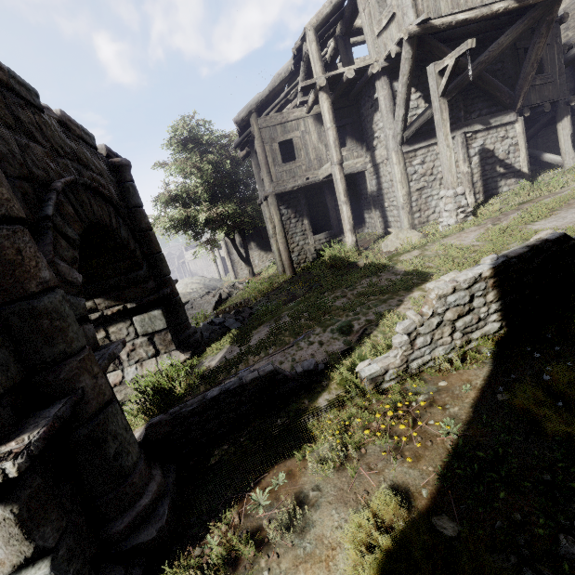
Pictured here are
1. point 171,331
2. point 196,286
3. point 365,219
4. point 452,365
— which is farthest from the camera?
point 196,286

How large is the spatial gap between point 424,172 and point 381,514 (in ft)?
38.2

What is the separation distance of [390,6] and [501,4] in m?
3.06

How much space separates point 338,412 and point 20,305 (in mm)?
3474

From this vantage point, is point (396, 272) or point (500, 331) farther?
point (396, 272)

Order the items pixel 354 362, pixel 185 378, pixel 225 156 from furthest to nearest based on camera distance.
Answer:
pixel 225 156 > pixel 185 378 > pixel 354 362

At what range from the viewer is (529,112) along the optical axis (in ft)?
39.1

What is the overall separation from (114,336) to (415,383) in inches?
273

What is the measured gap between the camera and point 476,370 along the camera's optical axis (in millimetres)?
3529

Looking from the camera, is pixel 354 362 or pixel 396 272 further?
pixel 396 272

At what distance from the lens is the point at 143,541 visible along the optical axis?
2.92 m

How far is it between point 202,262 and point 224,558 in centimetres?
6235

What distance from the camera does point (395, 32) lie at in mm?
9202

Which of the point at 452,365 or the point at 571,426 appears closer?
the point at 571,426

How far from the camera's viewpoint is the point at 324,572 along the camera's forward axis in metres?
2.28

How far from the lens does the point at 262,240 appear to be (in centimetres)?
3201

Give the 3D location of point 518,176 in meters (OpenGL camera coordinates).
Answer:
(9.13, 4.40, -11.61)

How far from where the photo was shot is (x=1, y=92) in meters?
3.61

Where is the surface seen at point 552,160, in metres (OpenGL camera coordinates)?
(11.37, 5.47, -12.63)

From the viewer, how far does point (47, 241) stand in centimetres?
337

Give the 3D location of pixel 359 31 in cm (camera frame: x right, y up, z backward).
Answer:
(304, 1087, -1248)

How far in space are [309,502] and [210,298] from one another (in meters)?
16.4

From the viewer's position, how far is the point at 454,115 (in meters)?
11.0
